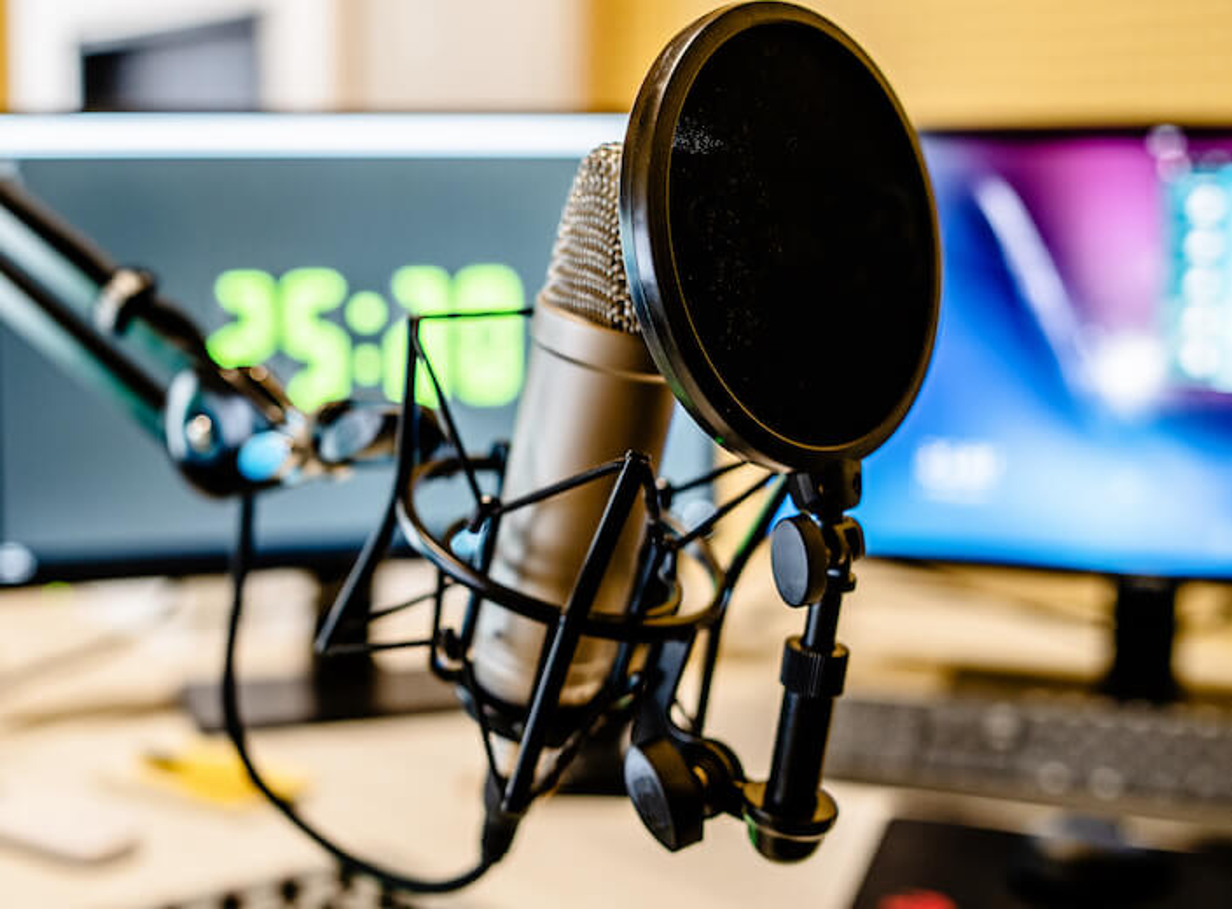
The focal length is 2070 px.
The real-world length of the yellow object on desk at <215, 775> comes to approximately 9.3 cm.
The real-world length of the condenser microphone at <574, 437> comes to approximately 18.9 cm.
The real-world length of the pop filter mesh screen at <801, 233> comes to approximately 13.2 cm.
A grasp on the condenser microphone at <574, 437> requires a jaw opening of about 4.7 cm.
